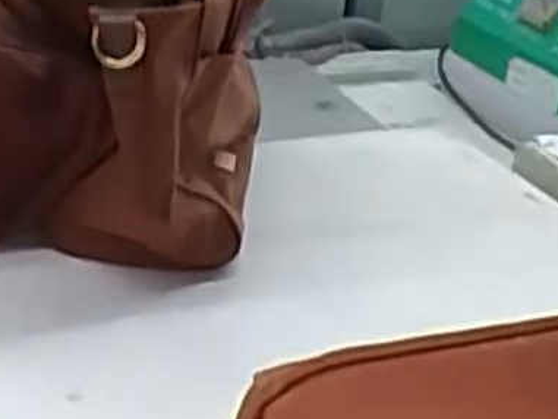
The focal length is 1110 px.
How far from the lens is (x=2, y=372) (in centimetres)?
54.9

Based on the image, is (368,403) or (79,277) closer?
(368,403)

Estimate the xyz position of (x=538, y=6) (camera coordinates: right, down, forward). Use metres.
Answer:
(0.307, -0.240, 1.315)

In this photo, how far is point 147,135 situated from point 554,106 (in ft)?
2.568

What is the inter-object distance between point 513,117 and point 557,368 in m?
1.118

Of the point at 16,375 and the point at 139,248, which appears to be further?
the point at 139,248

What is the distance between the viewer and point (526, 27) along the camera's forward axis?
1.317 m

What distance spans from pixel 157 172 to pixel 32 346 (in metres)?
0.113

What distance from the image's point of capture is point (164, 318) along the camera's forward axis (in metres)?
0.605

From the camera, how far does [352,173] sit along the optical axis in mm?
875

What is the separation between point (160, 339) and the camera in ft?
1.929

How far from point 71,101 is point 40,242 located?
0.303 ft

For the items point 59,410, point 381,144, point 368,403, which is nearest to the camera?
point 368,403

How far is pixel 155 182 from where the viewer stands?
23.81 inches

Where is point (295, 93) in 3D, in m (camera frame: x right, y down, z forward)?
(0.015, -0.107, 1.016)

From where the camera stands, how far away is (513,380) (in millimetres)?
234

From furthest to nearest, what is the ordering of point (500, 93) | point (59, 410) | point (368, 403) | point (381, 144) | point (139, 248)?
point (500, 93) → point (381, 144) → point (139, 248) → point (59, 410) → point (368, 403)

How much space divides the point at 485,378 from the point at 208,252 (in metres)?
0.417

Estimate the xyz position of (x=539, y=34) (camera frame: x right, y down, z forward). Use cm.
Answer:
(30.3, -20.4, 129.4)

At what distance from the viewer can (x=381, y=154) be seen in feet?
2.856

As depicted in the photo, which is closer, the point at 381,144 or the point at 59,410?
the point at 59,410

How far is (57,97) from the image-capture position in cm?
60.6

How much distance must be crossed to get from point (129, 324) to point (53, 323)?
43 millimetres
